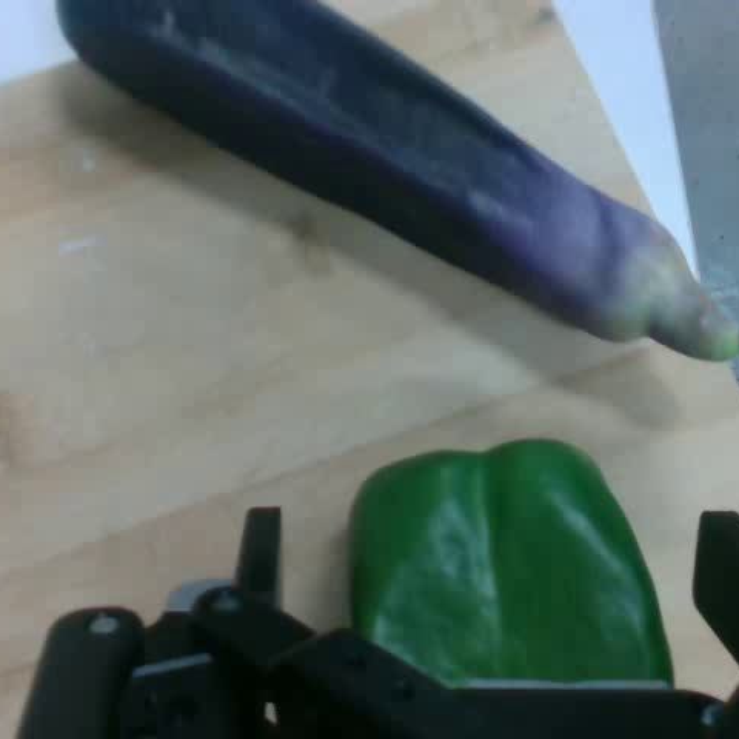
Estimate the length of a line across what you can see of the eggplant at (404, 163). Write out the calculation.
Real size: about 4.0 cm
Endpoints: (372, 221), (447, 87)
Size in pixels = sqrt((447 - 372)^2 + (221 - 87)^2) = 154 px
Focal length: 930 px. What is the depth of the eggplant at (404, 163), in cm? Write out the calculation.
Distance = focal length * real size / size in pixels = 930 * 4.0 / 154 = 24.2 cm
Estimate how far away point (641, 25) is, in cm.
27.3
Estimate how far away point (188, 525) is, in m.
0.24
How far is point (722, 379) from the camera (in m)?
0.24
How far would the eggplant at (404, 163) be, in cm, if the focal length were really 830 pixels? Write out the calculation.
Distance = focal length * real size / size in pixels = 830 * 4.0 / 154 = 21.6 cm
